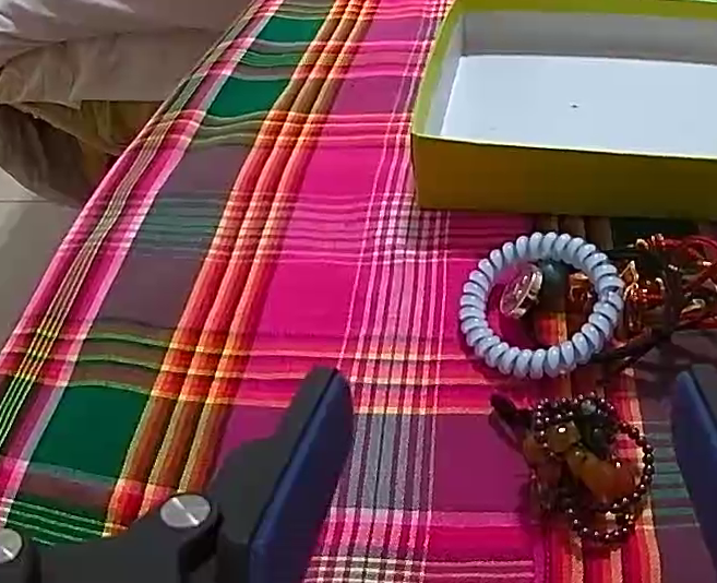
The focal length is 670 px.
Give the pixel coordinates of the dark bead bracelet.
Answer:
(593,471)

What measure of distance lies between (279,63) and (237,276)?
167mm

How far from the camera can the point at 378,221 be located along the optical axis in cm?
26.8

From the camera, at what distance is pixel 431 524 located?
0.181 meters

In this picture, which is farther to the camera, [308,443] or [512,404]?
[512,404]

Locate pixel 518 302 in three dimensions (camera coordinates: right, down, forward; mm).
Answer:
(52, 4, 215)

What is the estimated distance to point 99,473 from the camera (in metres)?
0.203

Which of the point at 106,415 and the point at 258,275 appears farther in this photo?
the point at 258,275

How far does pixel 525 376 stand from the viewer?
20.4 centimetres

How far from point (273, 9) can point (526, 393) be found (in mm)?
327

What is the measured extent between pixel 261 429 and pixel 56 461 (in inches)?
2.90

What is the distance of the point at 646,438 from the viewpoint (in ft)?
0.608

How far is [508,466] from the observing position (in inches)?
7.43

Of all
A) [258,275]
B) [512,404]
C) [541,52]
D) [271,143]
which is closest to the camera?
[512,404]

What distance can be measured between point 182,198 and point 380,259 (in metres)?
0.100

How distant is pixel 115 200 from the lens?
30.1cm

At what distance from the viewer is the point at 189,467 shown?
0.203 metres

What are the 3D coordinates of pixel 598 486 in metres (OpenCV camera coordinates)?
(0.061, 0.053, 0.165)
